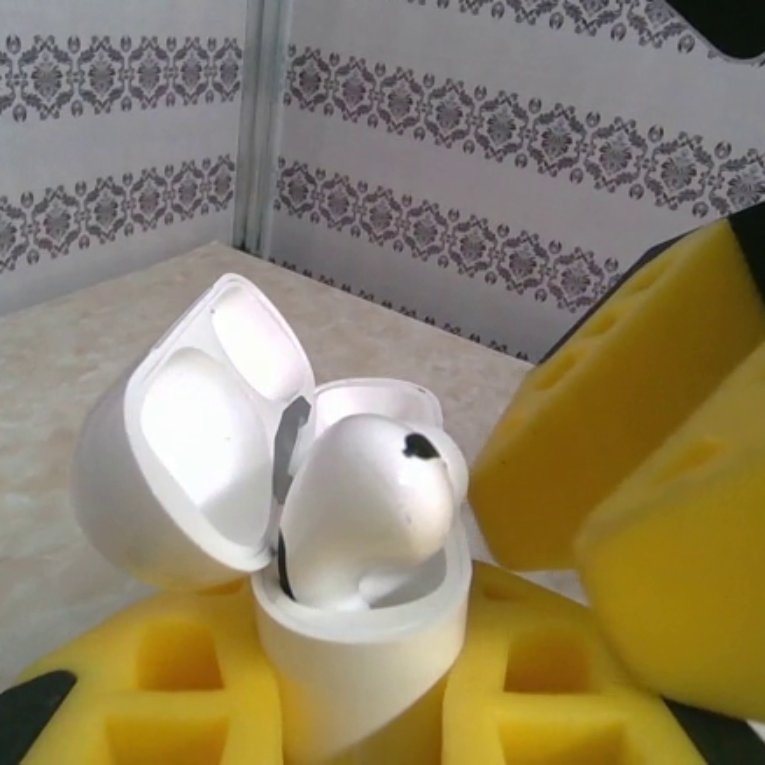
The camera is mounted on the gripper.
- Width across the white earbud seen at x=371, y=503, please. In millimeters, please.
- 16mm
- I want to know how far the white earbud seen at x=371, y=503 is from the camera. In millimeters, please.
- 59mm
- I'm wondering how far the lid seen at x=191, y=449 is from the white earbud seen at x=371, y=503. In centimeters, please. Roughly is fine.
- 2cm
